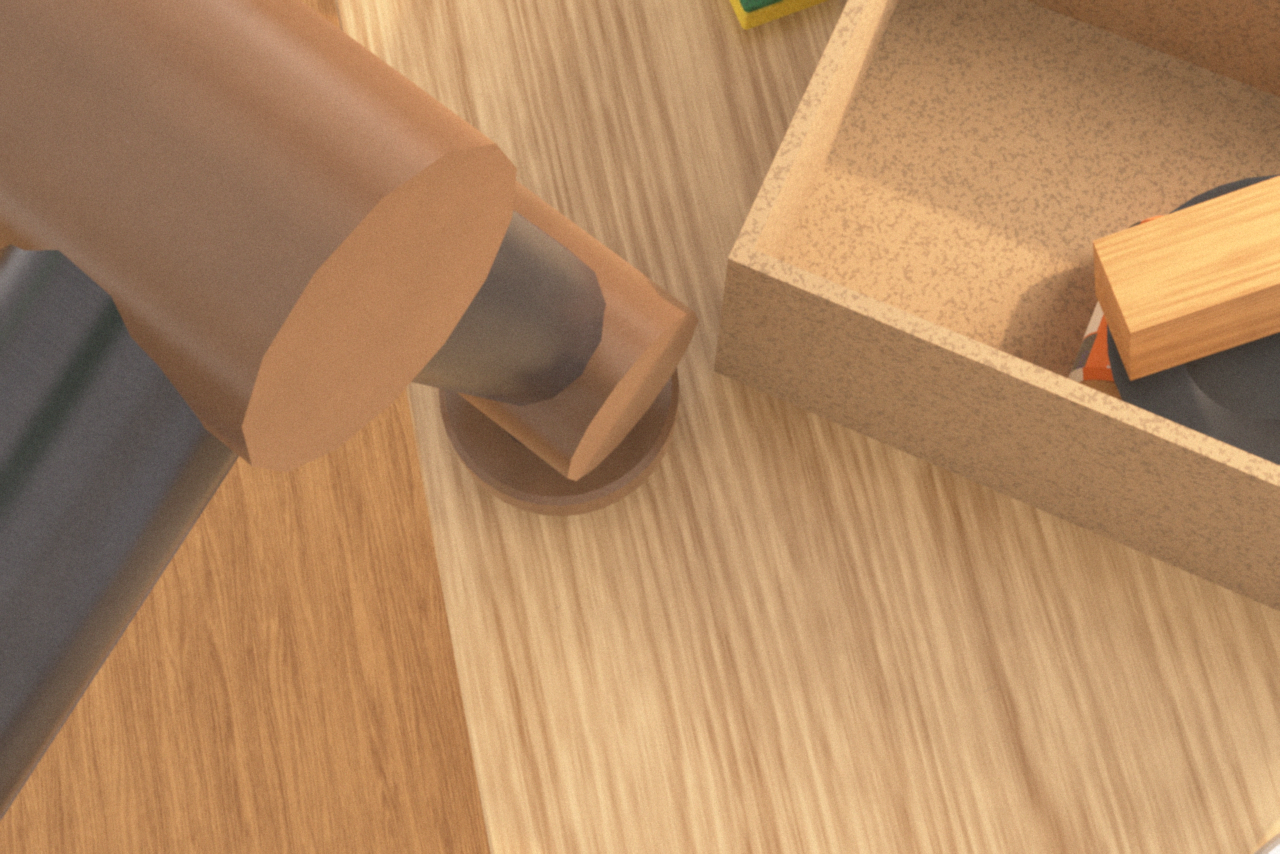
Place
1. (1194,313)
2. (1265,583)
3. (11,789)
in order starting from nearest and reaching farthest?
(11,789)
(1194,313)
(1265,583)

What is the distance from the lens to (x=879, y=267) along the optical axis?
0.82 m

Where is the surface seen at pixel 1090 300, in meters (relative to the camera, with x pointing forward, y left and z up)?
(0.818, -0.256, 0.072)

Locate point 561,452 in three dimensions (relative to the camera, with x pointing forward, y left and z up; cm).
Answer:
(65.0, 3.6, -1.2)

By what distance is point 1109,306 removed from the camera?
0.68 meters

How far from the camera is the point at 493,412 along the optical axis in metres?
0.67

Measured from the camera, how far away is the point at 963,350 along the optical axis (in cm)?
63.5

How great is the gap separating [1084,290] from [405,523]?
0.86 m

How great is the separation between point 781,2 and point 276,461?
58.7 centimetres

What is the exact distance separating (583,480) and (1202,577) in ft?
1.11

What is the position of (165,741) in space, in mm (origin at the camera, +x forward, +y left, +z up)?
(1438, 475, -315)

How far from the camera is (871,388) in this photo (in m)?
0.73

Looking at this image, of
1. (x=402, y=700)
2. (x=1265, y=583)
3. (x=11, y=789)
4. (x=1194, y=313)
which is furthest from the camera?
(x=402, y=700)

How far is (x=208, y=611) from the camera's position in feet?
4.83

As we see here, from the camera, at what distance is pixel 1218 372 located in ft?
2.39

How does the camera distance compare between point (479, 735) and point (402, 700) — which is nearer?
point (479, 735)

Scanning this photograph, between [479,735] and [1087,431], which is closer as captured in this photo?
[1087,431]

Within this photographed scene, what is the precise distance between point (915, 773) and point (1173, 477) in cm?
20.9

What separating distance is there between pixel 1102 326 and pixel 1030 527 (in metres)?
0.12

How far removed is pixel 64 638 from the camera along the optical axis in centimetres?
35.1

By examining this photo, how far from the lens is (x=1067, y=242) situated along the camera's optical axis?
827mm

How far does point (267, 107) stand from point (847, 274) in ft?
1.79
